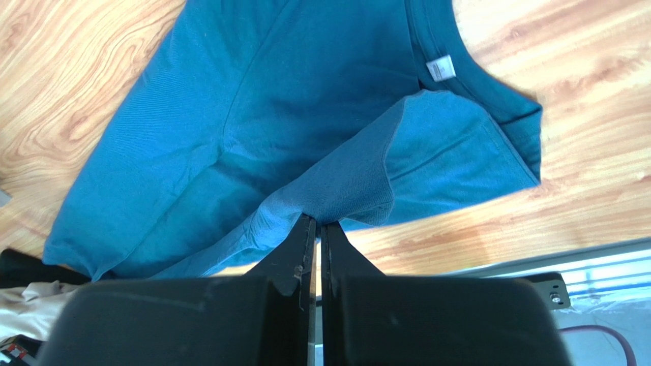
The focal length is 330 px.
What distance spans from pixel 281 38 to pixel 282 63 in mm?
18

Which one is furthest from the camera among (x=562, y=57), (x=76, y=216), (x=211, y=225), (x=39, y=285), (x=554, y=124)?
(x=39, y=285)

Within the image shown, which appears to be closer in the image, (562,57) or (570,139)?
(562,57)

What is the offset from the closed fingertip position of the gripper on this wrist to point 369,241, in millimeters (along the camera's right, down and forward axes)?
(57, 52, 235)

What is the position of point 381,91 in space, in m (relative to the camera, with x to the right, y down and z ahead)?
(0.046, -0.069, 0.249)

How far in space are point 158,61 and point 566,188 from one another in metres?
0.364

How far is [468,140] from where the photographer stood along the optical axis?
0.853ft

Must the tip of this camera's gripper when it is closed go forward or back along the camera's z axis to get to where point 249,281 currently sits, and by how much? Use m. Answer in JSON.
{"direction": "back", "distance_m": 0.115}

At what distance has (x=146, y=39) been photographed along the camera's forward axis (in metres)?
0.253

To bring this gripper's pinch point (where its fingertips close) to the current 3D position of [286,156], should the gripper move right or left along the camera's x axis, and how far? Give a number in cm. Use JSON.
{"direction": "left", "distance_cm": 3.1}

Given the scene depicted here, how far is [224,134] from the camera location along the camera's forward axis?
0.293 meters

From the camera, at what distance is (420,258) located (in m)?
0.394

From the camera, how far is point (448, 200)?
0.292 metres

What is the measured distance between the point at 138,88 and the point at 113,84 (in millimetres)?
31

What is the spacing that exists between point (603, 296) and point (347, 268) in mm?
458

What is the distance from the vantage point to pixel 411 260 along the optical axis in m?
0.398

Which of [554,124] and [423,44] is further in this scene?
[554,124]

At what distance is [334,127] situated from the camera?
27.1 centimetres

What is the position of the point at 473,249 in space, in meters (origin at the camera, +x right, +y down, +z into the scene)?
(0.172, 0.076, 0.368)

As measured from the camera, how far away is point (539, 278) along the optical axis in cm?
38.2

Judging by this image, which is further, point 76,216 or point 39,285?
point 39,285

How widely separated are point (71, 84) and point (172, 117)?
97 mm

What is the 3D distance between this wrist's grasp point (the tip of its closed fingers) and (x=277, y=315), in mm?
105

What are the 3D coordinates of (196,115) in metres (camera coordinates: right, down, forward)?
(-0.109, -0.058, 0.285)

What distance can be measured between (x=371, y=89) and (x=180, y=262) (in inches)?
14.35

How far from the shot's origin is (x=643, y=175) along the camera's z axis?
0.899 ft

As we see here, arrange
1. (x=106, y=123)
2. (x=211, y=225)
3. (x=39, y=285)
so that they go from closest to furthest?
(x=106, y=123), (x=211, y=225), (x=39, y=285)
